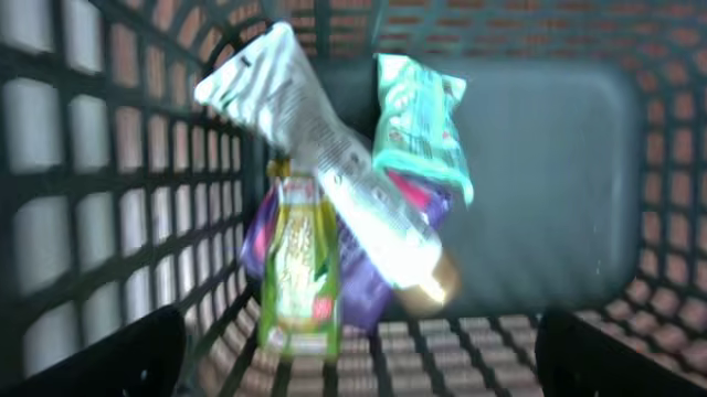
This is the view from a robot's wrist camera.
How far away from the viewer does point column 107, row 185 sit?
169 millimeters
what depth is point column 62, row 373 at
61 millimeters
Distance from point column 613, row 185 to point column 445, row 274?
210 millimeters
From this vantage point, how far off is point column 445, row 274?
292 millimeters
Depth to point column 399, row 318, please.
354 millimeters
How far off is point column 636, row 113 from whoever took this picture?
351 millimeters
what's the real distance point column 107, row 185 to point column 399, row 318
275 millimeters
How far apart are point column 523, row 288 and point column 636, row 113 in real space, point to point?
207 millimeters
